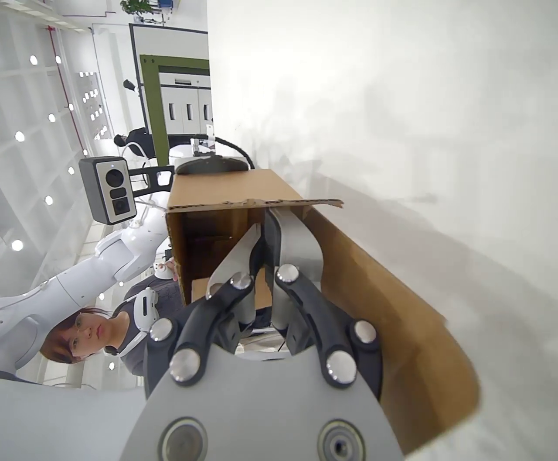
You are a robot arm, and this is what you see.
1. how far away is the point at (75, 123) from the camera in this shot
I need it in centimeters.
The camera is 540 cm from the point at (75, 123).
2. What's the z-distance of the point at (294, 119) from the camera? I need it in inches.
It's about 8 in away.
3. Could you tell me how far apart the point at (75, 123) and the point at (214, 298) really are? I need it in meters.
I get 8.03 m.
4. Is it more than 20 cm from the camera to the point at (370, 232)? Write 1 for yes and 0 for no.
0
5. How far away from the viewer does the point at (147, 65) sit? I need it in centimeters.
I'd say 69 cm.
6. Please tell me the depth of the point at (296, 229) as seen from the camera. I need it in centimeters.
10 cm or so.
